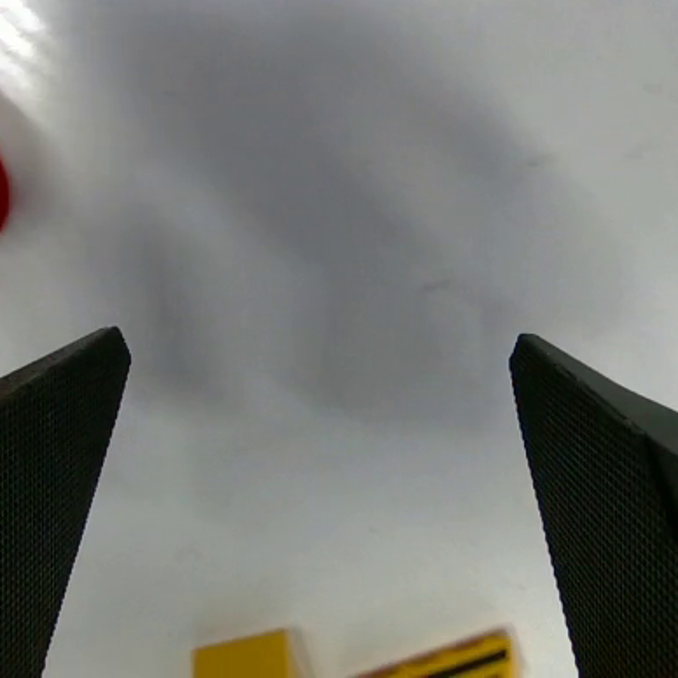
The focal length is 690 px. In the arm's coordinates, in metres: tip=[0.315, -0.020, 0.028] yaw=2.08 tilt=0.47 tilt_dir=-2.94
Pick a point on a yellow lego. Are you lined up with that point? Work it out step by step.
Yellow lego: pixel (276, 650)
Spot straight below the gripper: (304, 297)
Error right in the image ~ -0.011 m
Error up in the image ~ -0.130 m
Image right, in the arm's axes = (cos(yaw), sin(yaw)) = (cos(2.08), sin(2.08)) = (-0.487, 0.873)
Image up, in the arm's axes = (-sin(yaw), cos(yaw)) = (-0.873, -0.487)
Move = error right * image right + error up * image up = -0.011 * (-0.487, 0.873) + (-0.130) * (-0.873, -0.487) = (0.119, 0.054) m
Target = tip + move = (0.315, -0.020) + (0.119, 0.054) = (0.434, 0.034) m
Length of the move = sqrt(0.119**2 + 0.054**2) = 0.131 m
Lined up (within 0.02 m)? 0.131 >= 0.02, so no
